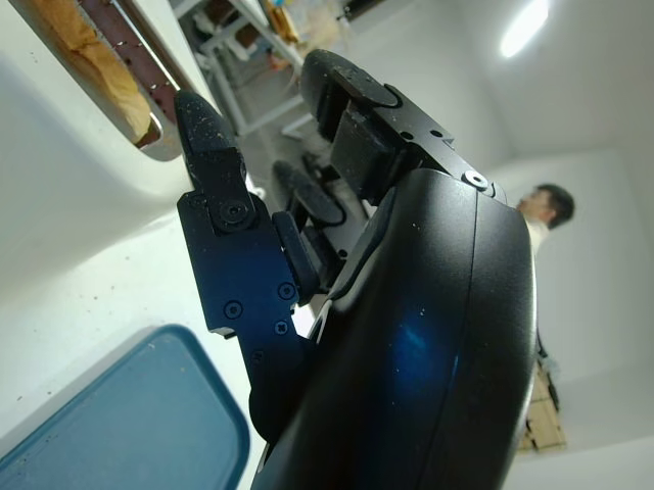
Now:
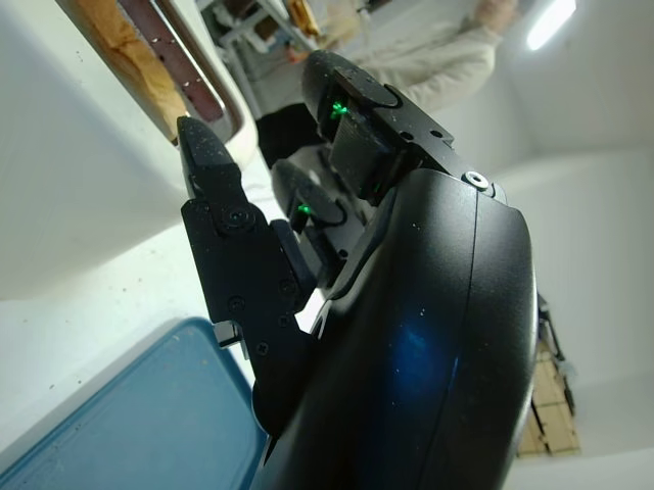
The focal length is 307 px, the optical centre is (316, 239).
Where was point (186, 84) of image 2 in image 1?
[153, 87]
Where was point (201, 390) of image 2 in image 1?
[179, 398]
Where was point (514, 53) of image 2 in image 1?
[490, 60]
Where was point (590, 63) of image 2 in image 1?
[562, 69]
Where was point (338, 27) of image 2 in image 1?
[318, 34]
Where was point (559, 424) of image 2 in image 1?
[544, 420]
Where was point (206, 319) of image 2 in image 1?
[187, 325]
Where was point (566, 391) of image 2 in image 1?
[550, 387]
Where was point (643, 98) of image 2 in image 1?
[614, 101]
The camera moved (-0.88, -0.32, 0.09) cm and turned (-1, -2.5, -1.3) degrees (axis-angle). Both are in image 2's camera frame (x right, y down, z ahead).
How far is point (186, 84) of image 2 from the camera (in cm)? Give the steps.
Same point in image 1: (153, 87)
Lens distortion: small
With the camera's turn undone = (153, 87) rotated by (1, 2.5, 1.3) degrees = (172, 80)
Parallax in x = 172 - 186 = -14 px
Pixels from centre = 172 - 316 = -144 px
Depth = (focal length * move right - pixels from centre * move ahead) / parallax = (307 * (-0.88) - (-144) * 0.09) / (-14) = (-270.16 - (-12.96)) / (-14) = -257.2 / (-14) = 18.4 cm
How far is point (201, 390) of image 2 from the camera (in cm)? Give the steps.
Same point in image 1: (179, 398)
Lens distortion: small
With the camera's turn undone = (179, 398) rotated by (1, 2.5, 1.3) degrees = (192, 386)
Parallax in x = 192 - 201 = -9 px, too small to triangulate
Estimated depth ~ 28.0 cm
